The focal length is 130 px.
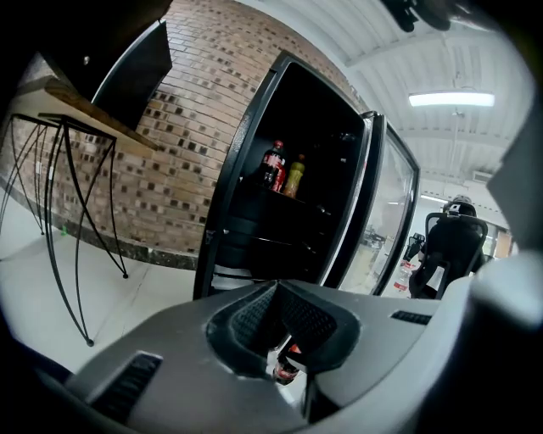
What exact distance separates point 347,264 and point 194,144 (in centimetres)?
93.9

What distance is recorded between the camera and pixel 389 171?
1.195ft

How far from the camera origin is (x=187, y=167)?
647mm

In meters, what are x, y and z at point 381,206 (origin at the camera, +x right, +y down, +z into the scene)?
(0.409, -0.031, 0.401)

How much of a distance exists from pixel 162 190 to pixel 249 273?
688 mm

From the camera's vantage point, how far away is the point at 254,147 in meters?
0.514

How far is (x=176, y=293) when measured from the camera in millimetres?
539

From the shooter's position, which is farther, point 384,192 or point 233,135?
point 233,135

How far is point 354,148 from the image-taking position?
368 mm

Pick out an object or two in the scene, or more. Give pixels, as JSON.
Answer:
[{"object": "bottle", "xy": [286, 368]}]

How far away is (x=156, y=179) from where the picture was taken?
57.5 cm

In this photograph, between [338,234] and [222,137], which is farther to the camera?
[222,137]

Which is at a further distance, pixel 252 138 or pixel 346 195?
pixel 346 195

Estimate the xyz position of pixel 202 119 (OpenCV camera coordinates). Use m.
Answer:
(-0.429, -0.575, 0.612)

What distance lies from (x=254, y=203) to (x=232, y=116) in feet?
2.037

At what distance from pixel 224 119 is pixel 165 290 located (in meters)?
1.067

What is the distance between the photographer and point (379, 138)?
302 mm

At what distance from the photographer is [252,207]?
1.888 ft
